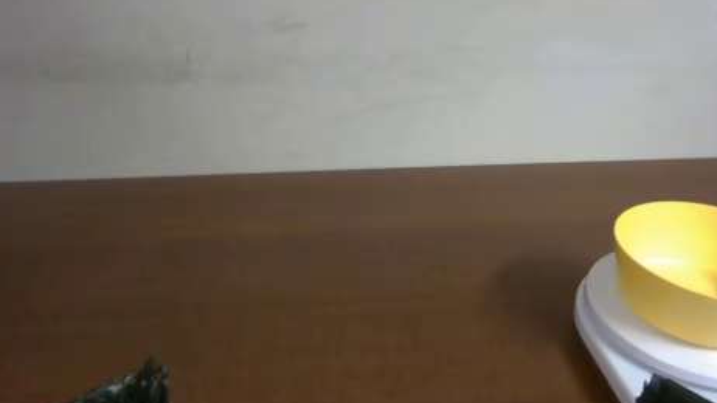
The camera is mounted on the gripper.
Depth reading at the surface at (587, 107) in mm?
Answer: 607
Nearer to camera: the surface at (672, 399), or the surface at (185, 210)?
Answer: surface at (672, 399)
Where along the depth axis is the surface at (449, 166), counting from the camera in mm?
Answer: 638
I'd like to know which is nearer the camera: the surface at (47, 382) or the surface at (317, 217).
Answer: surface at (47, 382)
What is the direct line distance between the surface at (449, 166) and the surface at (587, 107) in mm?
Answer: 187
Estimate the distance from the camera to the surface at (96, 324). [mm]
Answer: 388
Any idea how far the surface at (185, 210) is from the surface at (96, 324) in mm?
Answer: 185
